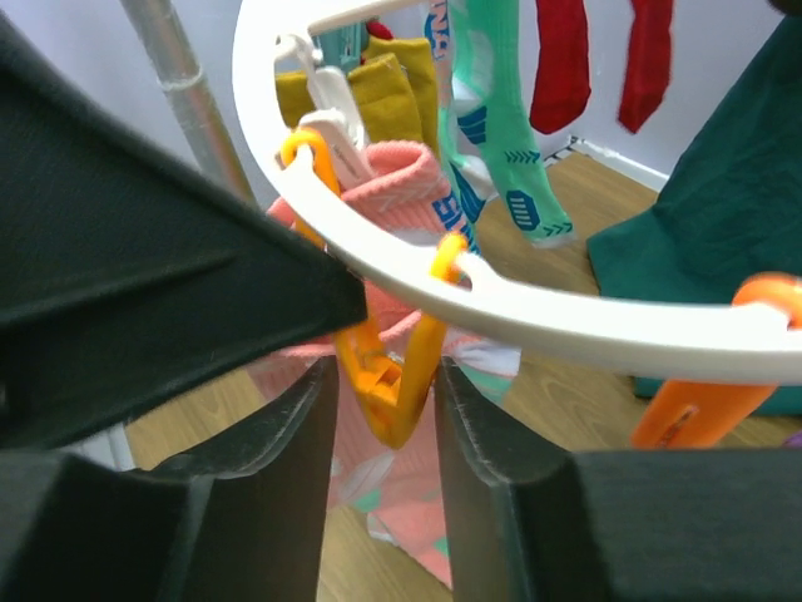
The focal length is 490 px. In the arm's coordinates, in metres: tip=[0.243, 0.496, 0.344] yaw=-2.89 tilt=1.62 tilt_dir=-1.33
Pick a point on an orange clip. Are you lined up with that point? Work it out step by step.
Orange clip: pixel (391, 389)
Going straight down, the gripper lands at: (384, 368)
Error right in the picture: about 0.005 m
Error up in the picture: about -0.016 m
Picture right, in the arm's axes = (cos(yaw), sin(yaw)) = (cos(-2.89), sin(-2.89)) = (-0.969, -0.249)
Picture up, in the arm's axes = (-sin(yaw), cos(yaw)) = (0.249, -0.969)
Move = error right * picture right + error up * picture up = 0.005 * (-0.969, -0.249) + (-0.016) * (0.249, -0.969) = (-0.009, 0.014) m
New position = tip + move = (0.243, 0.496) + (-0.009, 0.014) = (0.234, 0.510) m
Distance to move = sqrt((-0.009)^2 + 0.014^2) = 0.017 m
Lined up (within 0.02 m)? 0.017 < 0.02, so yes
